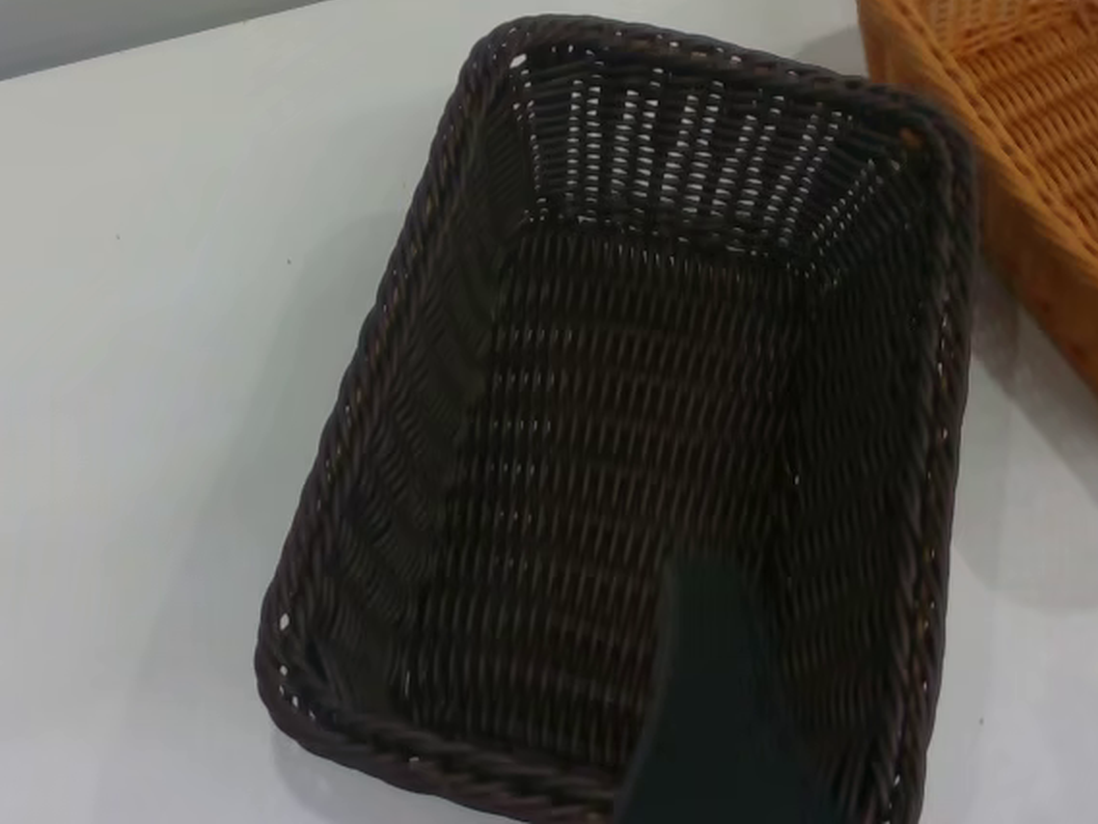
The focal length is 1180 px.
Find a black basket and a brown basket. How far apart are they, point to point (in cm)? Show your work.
Black basket: at (684, 421), depth ~ 49.1 cm
Brown basket: at (1010, 74), depth ~ 60.4 cm
Gap in the image plane ~ 25.0 cm
Depth gap = 60.4 - 49.1 = 11.3 cm
Straight-line distance = sqrt(gap in the image plane**2 + depth gap**2) = sqrt(25.0**2 + 11.3**2) = 27.4 cm
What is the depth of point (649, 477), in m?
0.479
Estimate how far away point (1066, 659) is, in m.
0.462
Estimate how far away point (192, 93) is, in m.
0.602
